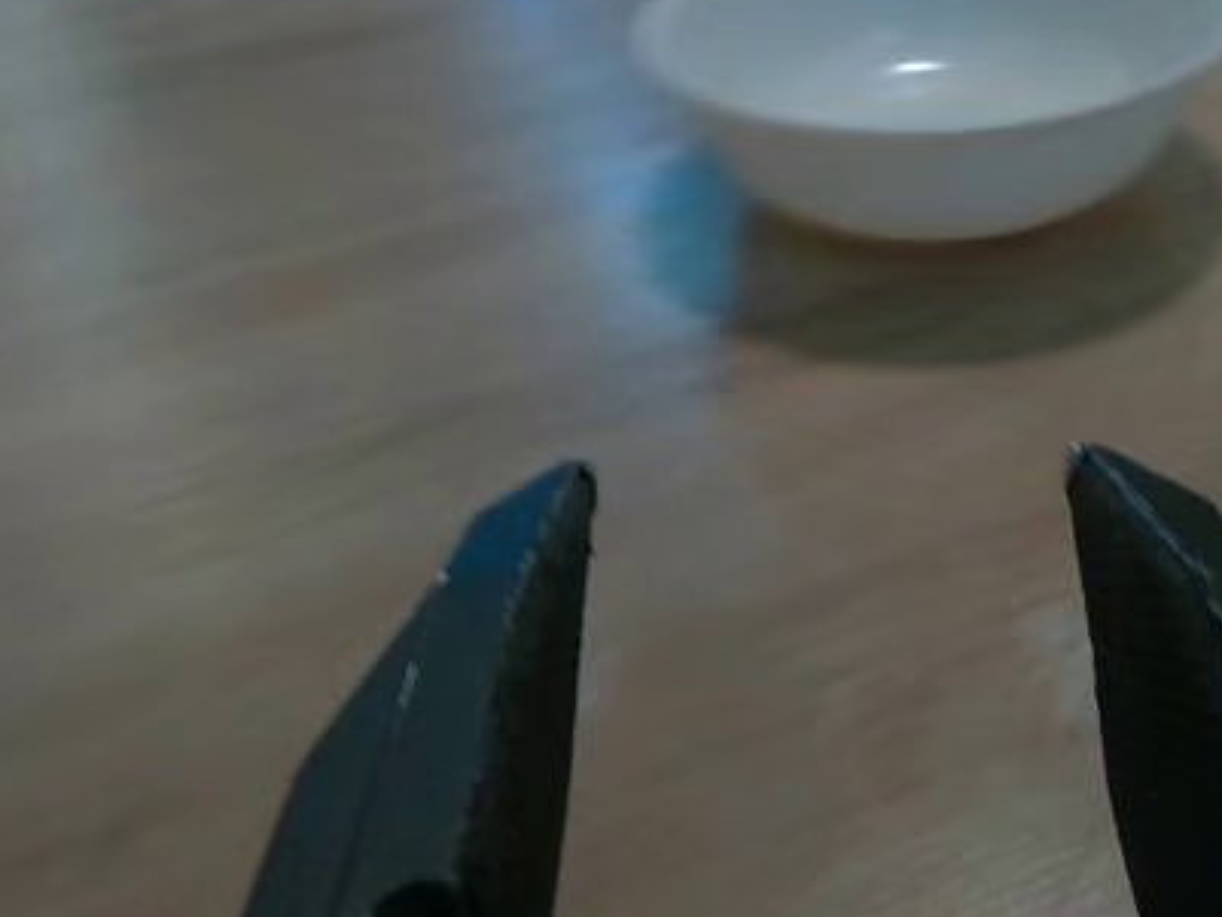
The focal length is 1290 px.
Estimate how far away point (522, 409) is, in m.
0.26
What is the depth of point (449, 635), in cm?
8.0
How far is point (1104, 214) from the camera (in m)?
0.30
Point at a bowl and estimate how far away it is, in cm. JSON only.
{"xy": [949, 56], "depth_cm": 35.5}
